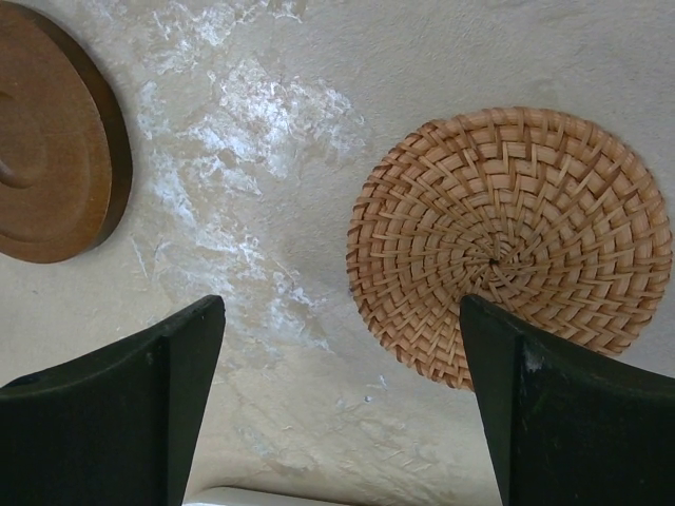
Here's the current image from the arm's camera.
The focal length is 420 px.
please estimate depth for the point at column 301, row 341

Around 18.4 cm.

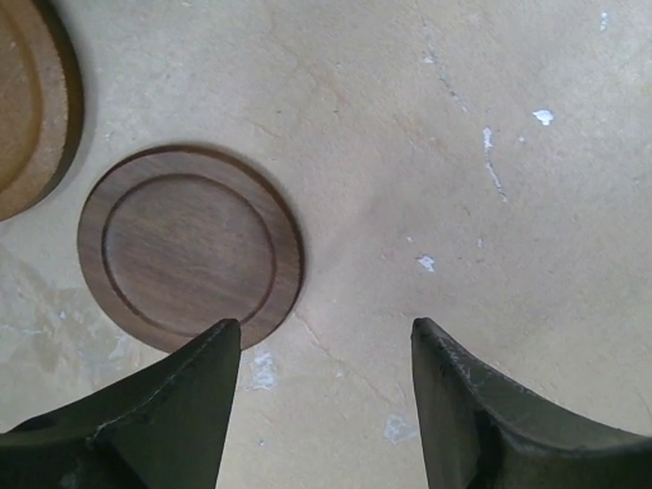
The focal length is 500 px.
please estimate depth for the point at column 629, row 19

Around 16.6 cm.

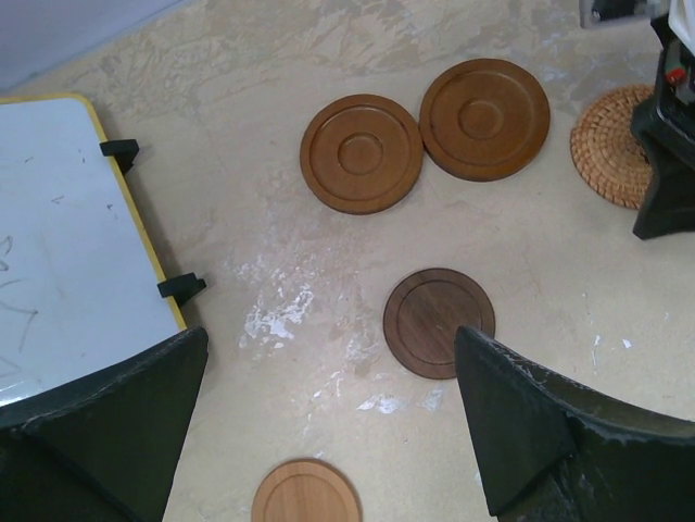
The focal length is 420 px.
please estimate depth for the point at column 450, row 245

Around 35.8 cm.

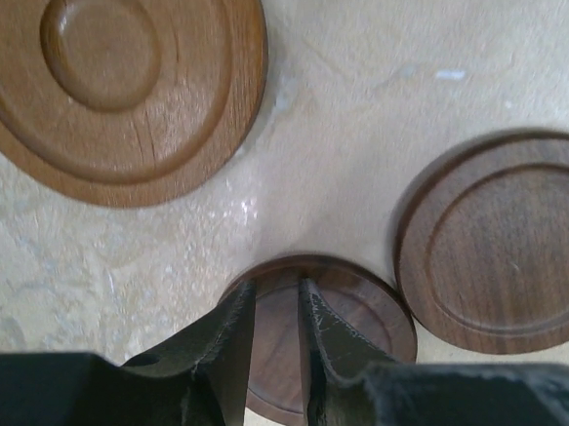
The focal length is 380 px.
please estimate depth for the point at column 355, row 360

Around 7.2 cm.

